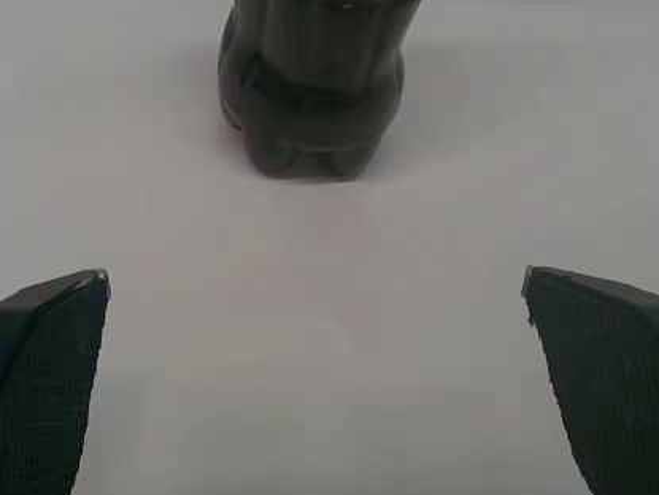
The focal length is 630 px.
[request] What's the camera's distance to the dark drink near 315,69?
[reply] 0.177 m
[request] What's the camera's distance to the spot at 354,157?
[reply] 0.205 m
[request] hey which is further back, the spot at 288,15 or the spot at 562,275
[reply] the spot at 288,15
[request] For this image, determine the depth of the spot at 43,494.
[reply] 0.071 m
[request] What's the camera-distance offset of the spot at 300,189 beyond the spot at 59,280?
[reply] 0.114 m
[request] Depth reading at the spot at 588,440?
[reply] 0.090 m
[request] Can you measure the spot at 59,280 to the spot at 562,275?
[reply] 0.076 m
